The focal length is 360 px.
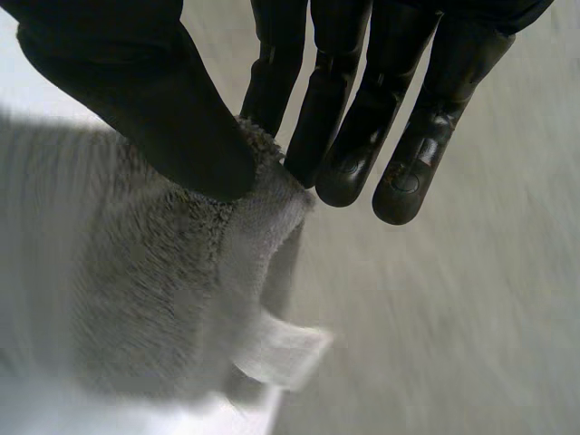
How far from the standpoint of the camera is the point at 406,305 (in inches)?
22.78

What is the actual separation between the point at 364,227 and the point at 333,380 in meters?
0.28

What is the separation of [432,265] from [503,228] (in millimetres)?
117

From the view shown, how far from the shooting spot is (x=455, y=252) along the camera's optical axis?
0.55 m

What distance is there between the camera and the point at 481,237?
54.3 cm

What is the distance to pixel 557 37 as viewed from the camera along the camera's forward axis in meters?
0.48

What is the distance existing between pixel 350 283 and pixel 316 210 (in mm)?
132

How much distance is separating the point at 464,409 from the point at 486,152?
0.42 metres

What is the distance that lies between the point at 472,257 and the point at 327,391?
0.34 metres

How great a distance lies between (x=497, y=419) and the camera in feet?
1.91

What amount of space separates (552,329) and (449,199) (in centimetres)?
25.9

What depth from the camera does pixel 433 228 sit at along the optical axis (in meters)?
0.55

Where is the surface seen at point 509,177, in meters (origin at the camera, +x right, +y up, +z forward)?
(0.329, 0.055, 0.523)

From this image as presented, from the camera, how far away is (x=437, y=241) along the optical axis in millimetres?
555

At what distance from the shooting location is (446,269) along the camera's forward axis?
55.9 cm

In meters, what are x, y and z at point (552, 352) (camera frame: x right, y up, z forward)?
(0.415, -0.217, 0.553)

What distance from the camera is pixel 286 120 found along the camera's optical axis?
56.2 centimetres

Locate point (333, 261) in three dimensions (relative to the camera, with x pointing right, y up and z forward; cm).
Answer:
(7.6, -7.7, 58.6)
